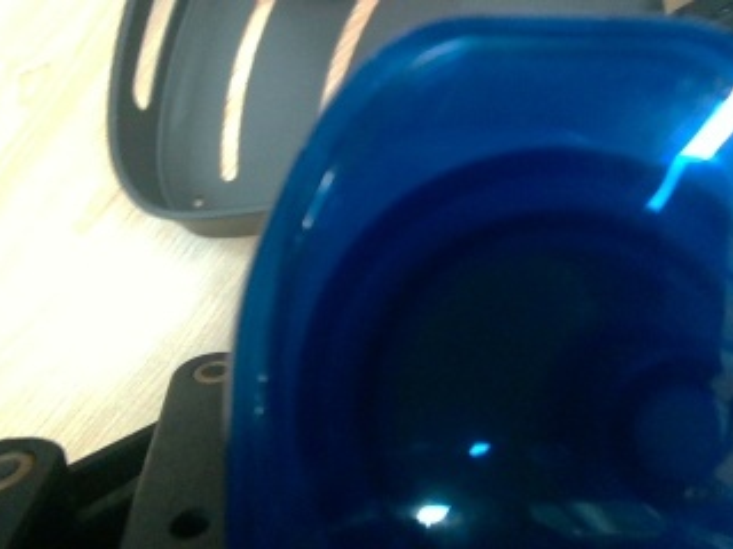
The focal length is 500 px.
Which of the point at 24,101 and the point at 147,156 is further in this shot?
the point at 24,101

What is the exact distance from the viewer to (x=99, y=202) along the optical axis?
0.693ft

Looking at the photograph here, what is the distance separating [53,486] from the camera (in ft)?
0.194

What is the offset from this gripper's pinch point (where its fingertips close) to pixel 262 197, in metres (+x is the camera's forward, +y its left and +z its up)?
(0.095, 0.055, 0.038)

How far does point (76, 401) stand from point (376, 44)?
196 mm

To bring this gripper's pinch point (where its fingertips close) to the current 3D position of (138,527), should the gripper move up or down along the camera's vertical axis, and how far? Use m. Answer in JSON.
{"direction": "down", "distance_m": 0.019}

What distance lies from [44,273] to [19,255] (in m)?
0.014

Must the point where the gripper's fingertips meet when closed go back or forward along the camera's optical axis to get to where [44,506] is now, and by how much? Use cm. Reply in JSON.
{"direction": "back", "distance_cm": 5.6}

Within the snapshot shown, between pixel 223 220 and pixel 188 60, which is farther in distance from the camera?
pixel 188 60

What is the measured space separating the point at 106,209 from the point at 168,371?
0.074 m

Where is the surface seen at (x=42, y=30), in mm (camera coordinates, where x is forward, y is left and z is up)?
(217, 142, 107)

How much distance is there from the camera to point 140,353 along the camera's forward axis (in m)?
0.208

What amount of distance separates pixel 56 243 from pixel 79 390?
0.063m

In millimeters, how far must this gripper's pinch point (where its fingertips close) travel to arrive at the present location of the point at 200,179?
134

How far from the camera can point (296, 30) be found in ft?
0.692

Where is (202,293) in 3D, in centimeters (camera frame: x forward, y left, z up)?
(20.9, 6.9, -0.8)

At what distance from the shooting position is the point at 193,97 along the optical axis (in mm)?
210

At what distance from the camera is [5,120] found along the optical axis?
214 millimetres

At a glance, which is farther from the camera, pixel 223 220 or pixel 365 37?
pixel 365 37

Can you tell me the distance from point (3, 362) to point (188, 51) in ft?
0.501

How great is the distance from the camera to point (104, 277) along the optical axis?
210 millimetres

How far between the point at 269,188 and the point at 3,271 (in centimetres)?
11.9

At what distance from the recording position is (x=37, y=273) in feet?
0.690

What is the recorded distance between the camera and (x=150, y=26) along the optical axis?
20.7 cm

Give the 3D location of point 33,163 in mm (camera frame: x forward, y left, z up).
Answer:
(213, 143, 48)
